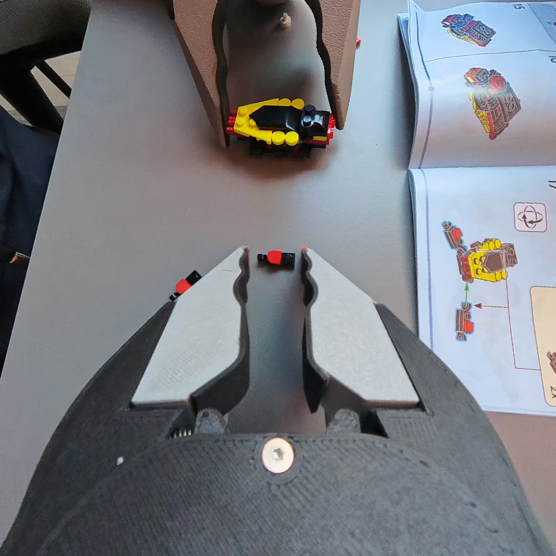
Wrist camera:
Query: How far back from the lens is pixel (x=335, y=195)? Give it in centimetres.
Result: Around 16.3 cm
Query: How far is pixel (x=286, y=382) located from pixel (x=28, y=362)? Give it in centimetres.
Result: Around 15.6 cm
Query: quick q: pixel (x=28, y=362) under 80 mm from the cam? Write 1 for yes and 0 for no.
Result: 0
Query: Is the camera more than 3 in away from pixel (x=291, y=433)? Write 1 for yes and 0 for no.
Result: 1
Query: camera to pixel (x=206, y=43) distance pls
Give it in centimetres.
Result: Around 13.9 cm
